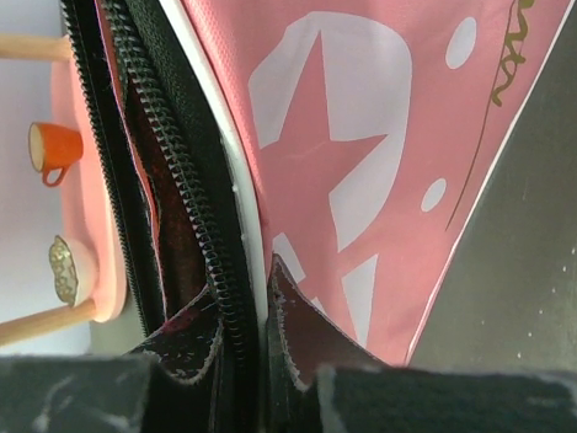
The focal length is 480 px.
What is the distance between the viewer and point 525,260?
0.27 meters

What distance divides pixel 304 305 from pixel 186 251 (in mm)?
37

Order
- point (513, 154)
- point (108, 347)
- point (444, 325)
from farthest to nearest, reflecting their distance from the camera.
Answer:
point (108, 347)
point (444, 325)
point (513, 154)

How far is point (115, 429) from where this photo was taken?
34 mm

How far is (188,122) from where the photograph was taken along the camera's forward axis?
0.318 feet

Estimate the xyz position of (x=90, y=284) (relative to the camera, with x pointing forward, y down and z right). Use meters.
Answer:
(0.637, 0.091, -0.266)

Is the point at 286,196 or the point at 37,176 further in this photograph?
the point at 37,176

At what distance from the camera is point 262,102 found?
4.87 inches

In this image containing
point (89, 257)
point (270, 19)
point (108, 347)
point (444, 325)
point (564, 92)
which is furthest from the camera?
point (108, 347)

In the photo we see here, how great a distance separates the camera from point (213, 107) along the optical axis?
98 mm

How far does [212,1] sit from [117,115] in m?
0.04

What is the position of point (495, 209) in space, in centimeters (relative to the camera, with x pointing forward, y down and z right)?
(27.7, -0.4, 11.7)

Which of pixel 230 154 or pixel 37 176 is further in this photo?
pixel 37 176

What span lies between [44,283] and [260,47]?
31.80 inches

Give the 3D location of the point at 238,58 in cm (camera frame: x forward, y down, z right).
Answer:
(10.4, -3.5, -1.1)

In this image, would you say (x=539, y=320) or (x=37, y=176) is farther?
(x=37, y=176)

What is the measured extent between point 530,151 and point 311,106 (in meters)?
0.17

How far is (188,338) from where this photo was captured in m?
0.09

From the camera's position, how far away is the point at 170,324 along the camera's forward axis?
0.312ft

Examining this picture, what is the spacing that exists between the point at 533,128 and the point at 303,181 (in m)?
0.16

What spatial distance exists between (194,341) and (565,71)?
0.778ft

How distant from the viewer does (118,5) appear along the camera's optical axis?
0.09 m

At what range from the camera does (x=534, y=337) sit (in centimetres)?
27.3
